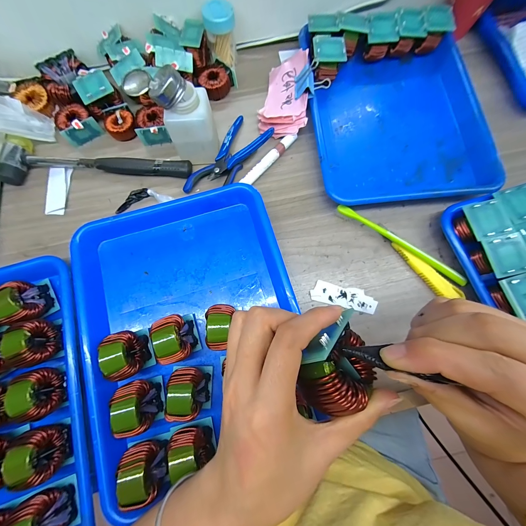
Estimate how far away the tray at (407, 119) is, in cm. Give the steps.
Endpoints: (312, 124), (488, 124)
Real span ~ 26.5 cm
Span in the image = 488 - 312 = 176 px
Focal length ~ 230 px
Distance = focal length * real span / span in the image = 230 * 26.5 / 176 = 34.6 cm
